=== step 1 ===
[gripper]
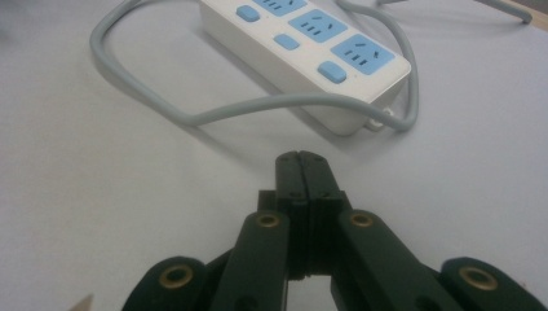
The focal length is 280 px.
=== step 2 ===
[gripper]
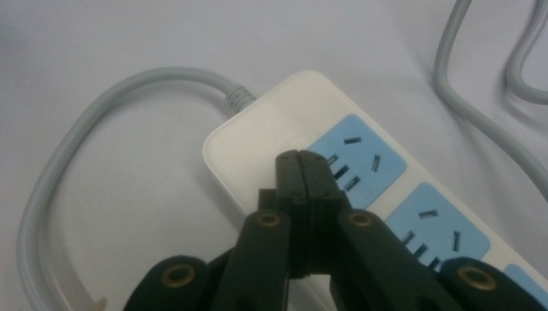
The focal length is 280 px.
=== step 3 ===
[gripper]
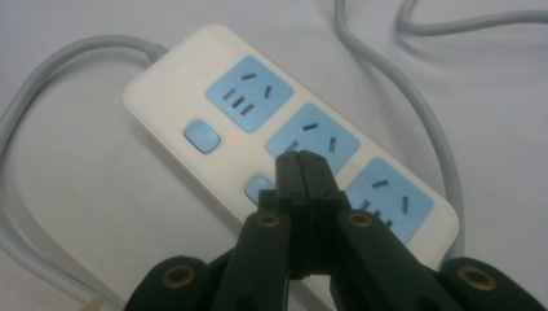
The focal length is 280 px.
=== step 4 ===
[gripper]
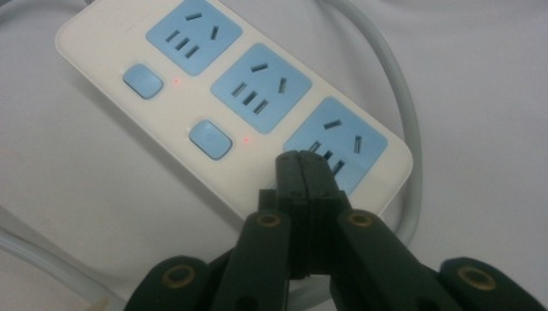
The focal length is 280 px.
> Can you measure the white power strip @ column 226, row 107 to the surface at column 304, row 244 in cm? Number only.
7
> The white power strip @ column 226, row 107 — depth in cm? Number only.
12
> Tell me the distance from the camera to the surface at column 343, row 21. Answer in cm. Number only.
17
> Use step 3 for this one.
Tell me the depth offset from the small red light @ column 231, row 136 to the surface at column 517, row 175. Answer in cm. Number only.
3
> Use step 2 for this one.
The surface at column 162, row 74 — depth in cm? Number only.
16
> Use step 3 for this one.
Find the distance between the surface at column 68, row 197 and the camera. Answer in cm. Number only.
15
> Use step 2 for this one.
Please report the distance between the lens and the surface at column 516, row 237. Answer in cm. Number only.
14
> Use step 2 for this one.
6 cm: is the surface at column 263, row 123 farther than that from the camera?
Yes
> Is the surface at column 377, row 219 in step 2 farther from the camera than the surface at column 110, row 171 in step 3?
No
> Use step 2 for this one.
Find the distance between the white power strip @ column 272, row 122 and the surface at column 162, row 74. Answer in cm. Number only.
7
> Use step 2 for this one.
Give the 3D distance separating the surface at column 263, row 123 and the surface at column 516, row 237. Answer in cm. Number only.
14
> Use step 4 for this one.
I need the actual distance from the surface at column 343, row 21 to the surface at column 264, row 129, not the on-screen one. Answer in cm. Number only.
10
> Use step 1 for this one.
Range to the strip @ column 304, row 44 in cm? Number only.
20
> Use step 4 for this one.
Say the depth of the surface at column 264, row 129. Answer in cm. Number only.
12
